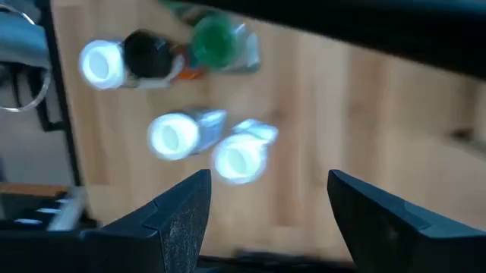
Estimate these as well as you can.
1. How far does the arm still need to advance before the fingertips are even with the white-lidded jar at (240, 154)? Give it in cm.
Roughly 10.4 cm.
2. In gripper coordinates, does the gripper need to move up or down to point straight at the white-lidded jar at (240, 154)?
In the end effector's frame, pointing straight at the white-lidded jar at (240, 154) requires the gripper to move down.
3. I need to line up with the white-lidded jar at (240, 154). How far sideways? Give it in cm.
For the white-lidded jar at (240, 154): 1.6 cm to the left.
